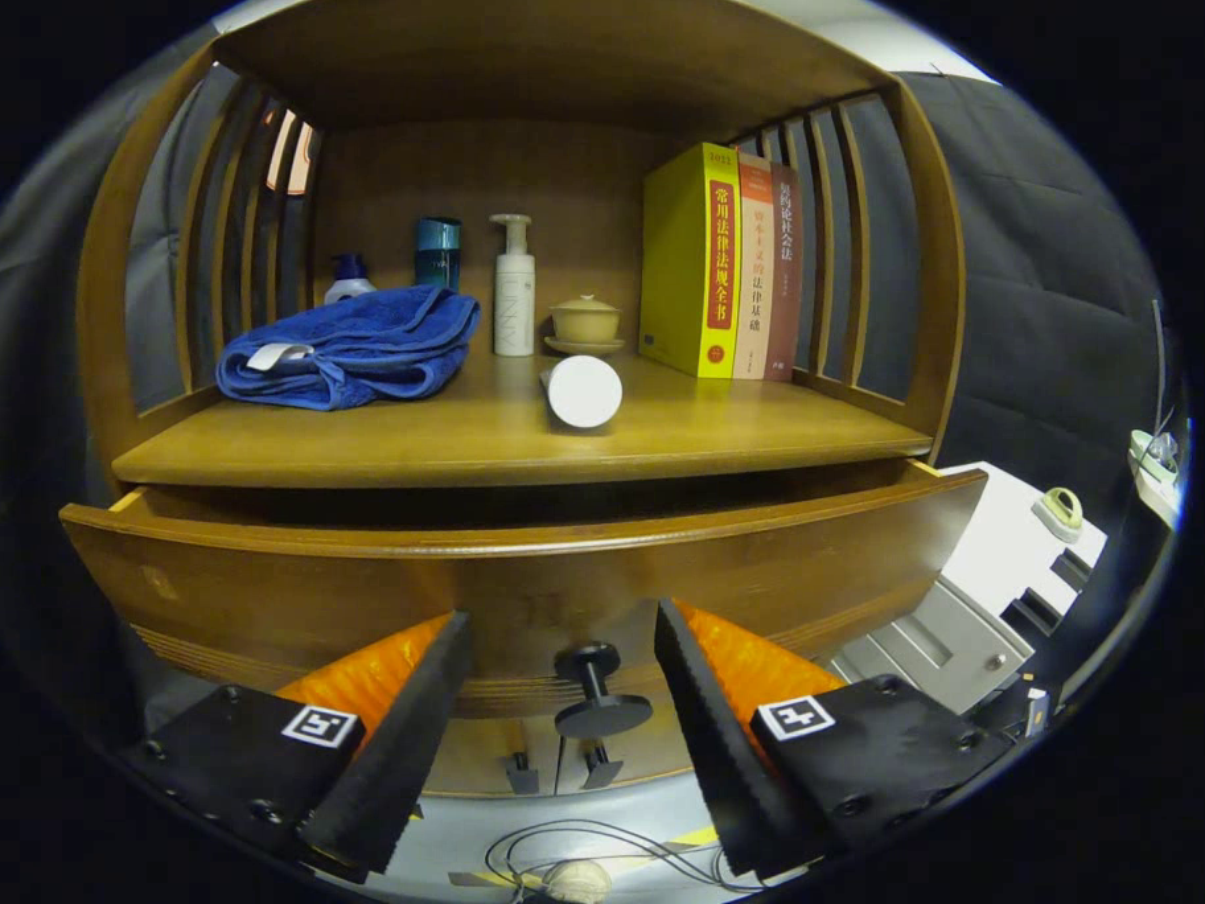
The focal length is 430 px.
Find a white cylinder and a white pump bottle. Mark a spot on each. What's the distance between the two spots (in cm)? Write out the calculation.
White cylinder: pixel (583, 390), depth: about 21.9 cm
White pump bottle: pixel (513, 290), depth: about 44.8 cm
Offset across the image: about 17.6 cm
Depth offset = 44.8 - 21.9 = 22.9 cm
Straight-line distance = sqrt(offset across the image^2 + depth offset^2) = sqrt(17.6^2 + 22.9^2) = 28.9 cm
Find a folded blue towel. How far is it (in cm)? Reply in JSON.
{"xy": [350, 349], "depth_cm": 25.0}
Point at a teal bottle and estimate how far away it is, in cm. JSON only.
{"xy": [438, 253], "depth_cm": 41.9}
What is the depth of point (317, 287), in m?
0.432
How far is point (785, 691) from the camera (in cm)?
7.9
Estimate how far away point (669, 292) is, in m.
0.425
